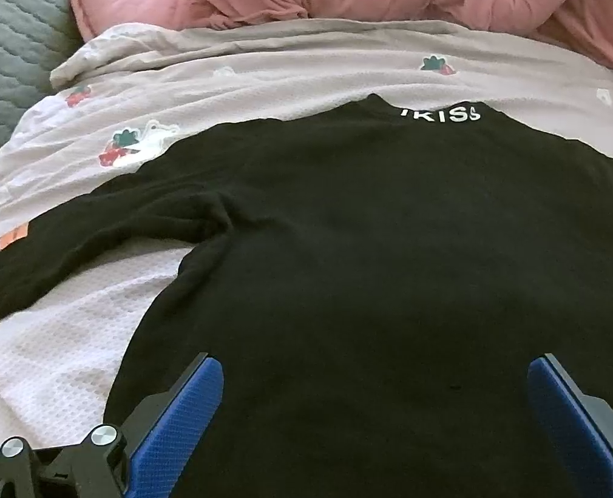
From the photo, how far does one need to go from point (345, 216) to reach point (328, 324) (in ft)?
0.324

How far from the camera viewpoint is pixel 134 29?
21.99 inches

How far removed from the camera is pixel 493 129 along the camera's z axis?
356mm

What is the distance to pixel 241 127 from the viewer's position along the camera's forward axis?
14.67 inches

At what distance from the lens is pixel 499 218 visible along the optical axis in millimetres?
264

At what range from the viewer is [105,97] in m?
0.501

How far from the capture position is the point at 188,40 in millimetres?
571

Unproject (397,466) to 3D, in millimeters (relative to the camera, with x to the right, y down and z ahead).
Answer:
(39, 103, 151)

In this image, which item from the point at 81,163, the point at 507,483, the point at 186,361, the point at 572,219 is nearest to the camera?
the point at 507,483

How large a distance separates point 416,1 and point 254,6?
0.887ft

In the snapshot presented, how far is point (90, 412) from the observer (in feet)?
0.586

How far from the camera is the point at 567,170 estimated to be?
30.5 cm

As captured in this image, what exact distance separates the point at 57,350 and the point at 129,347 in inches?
2.81

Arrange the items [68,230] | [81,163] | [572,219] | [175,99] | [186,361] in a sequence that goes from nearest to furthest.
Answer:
[186,361], [572,219], [68,230], [81,163], [175,99]

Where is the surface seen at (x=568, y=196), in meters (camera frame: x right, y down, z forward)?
(0.237, -0.050, 0.279)

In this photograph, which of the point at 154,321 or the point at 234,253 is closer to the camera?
the point at 154,321

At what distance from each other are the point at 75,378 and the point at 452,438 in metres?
0.220

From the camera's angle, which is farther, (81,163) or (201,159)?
(81,163)

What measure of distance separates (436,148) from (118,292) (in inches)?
11.83

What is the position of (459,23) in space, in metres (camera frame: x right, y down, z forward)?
(0.242, -0.389, 0.515)

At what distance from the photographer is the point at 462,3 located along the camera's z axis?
0.489 meters

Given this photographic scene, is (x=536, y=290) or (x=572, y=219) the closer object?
(x=536, y=290)

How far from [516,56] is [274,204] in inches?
19.56
